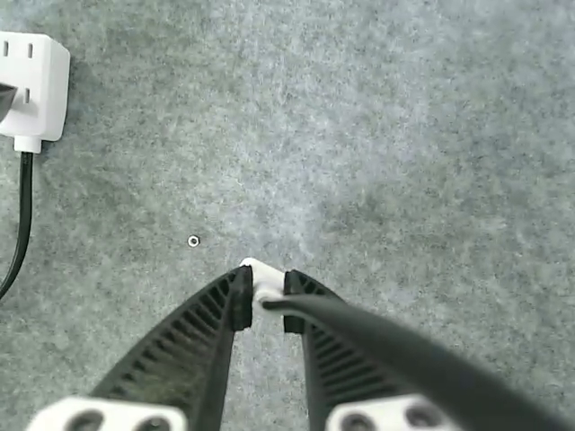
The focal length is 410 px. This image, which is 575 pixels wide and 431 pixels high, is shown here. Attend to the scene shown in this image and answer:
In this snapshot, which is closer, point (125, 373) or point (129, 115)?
point (125, 373)

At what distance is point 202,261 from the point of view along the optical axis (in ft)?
0.71

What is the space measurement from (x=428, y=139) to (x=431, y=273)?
0.07 m

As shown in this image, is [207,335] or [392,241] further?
[392,241]

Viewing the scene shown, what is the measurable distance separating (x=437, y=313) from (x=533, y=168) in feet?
0.30

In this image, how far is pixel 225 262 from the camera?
21.6 centimetres

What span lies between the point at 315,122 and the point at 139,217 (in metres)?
0.11

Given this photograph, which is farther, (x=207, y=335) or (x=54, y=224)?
(x=54, y=224)

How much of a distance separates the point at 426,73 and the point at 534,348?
155mm

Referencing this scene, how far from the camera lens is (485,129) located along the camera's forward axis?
0.22 meters

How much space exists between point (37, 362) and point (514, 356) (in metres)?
0.25

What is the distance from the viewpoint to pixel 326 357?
0.09m

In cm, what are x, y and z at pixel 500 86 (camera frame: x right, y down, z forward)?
(11.6, -6.7, 21.9)

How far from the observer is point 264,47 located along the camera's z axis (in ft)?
0.73

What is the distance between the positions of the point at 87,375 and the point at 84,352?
12 millimetres

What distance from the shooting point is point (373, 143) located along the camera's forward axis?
21.8cm

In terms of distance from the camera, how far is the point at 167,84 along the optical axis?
0.725 feet

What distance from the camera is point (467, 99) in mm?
219

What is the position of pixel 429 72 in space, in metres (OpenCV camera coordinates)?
(0.078, -0.075, 0.220)

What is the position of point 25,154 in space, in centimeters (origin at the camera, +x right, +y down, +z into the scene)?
(-13.7, -3.1, 21.7)

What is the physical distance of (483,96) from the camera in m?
0.22
